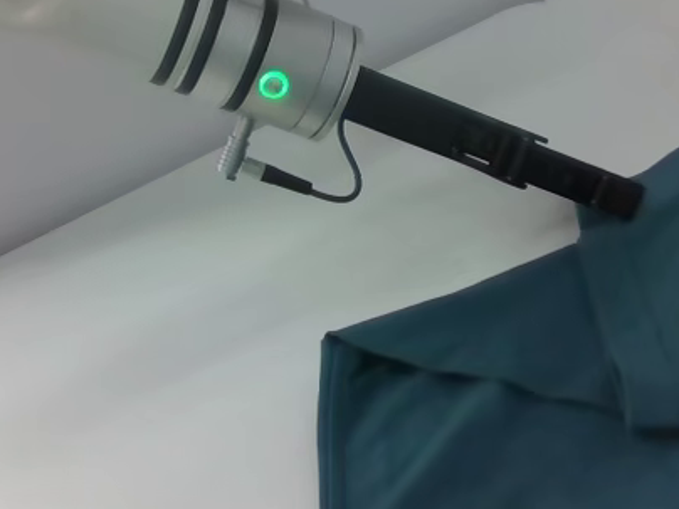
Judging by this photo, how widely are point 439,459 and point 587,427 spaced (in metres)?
0.057

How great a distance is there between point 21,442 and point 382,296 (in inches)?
7.98

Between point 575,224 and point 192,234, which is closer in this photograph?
point 575,224

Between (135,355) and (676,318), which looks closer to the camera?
(676,318)

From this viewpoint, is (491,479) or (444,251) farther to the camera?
(444,251)

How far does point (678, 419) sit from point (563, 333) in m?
0.074

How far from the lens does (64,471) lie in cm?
49.3

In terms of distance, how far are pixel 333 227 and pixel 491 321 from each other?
17.8 centimetres

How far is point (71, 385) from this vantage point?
0.561m

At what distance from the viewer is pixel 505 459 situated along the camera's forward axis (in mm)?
393

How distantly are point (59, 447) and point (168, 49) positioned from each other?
0.211m

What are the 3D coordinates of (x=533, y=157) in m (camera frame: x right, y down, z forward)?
(0.091, -0.046, 0.483)

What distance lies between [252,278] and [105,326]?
95 millimetres

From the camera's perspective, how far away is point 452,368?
443 millimetres

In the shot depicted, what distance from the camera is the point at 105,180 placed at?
0.788 meters

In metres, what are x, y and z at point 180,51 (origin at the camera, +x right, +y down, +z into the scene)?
(-0.070, -0.090, 0.442)

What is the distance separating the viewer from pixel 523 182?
48.9cm

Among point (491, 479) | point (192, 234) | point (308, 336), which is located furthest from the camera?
point (192, 234)

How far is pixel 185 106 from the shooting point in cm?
78.9

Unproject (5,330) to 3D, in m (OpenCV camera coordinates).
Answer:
(-0.215, 0.049, 0.649)

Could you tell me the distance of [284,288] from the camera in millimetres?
575

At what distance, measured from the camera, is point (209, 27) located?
0.440m

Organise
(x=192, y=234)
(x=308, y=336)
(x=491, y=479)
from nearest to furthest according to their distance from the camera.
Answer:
(x=491, y=479) < (x=308, y=336) < (x=192, y=234)
